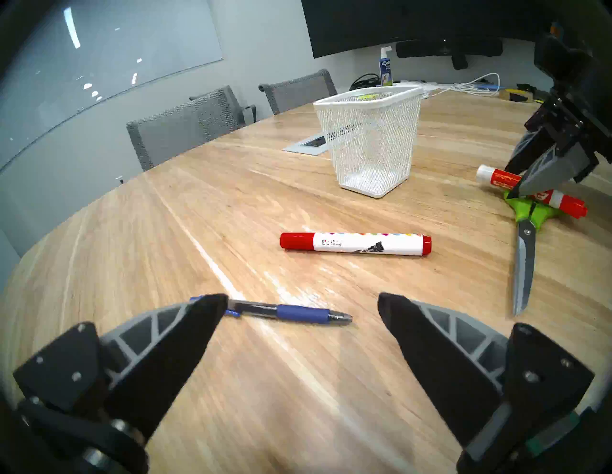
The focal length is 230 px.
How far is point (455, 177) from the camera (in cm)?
28.0
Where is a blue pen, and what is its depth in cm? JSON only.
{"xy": [237, 308], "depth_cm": 18.2}
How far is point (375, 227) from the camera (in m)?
0.24
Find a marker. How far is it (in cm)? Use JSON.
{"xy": [396, 244], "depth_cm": 18.9}
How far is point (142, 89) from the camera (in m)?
1.81
